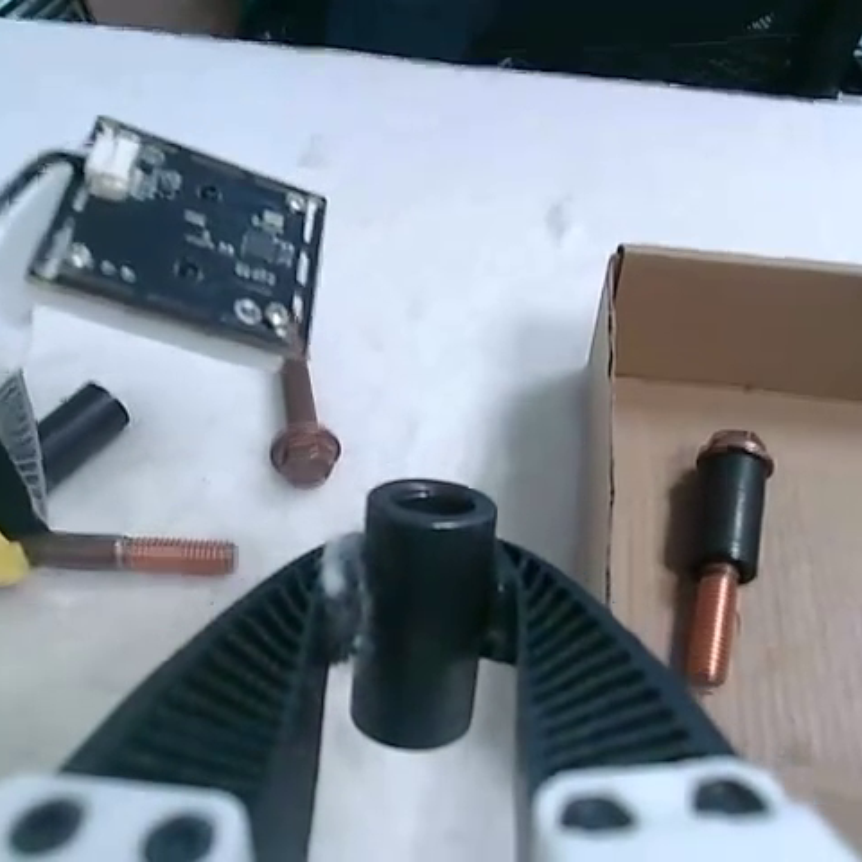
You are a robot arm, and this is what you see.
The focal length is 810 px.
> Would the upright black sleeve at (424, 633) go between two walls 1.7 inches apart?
yes
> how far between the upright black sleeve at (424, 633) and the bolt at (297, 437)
About 5 inches, straight-line.
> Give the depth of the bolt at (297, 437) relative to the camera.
It's about 9 inches away.
